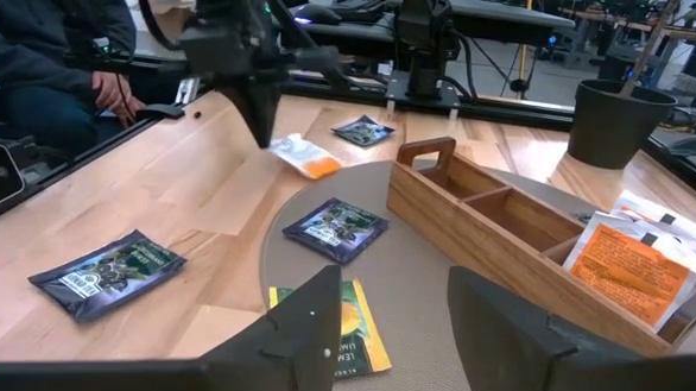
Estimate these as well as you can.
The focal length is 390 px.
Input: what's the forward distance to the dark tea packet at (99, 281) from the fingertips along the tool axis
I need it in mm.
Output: 128 millimeters
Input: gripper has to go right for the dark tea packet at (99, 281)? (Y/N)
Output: N
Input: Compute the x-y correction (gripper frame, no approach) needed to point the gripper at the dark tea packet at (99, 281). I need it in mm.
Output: 188 millimeters left; 75 millimeters down
